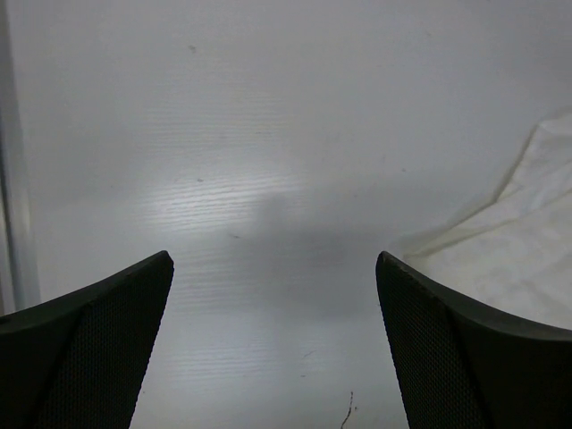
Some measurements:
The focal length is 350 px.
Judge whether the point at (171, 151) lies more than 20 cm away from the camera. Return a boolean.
True
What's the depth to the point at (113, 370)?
9.8 cm
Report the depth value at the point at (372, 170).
31.6 cm
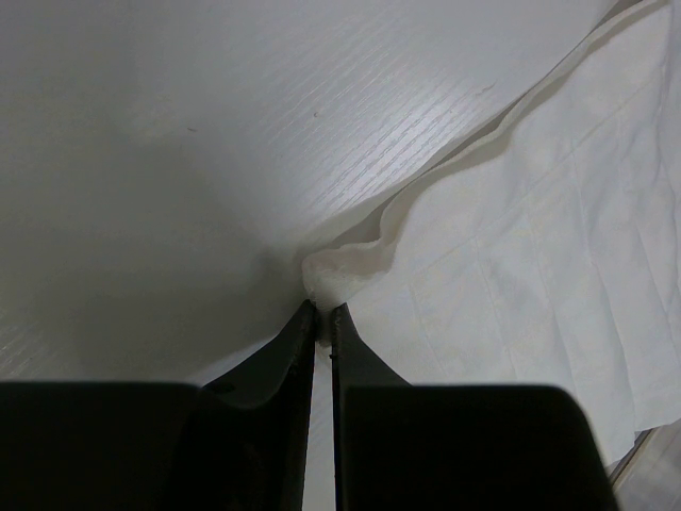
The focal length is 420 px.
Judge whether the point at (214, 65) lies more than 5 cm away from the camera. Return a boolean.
True
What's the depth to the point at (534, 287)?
22.0 cm
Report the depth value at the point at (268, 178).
12.5 cm
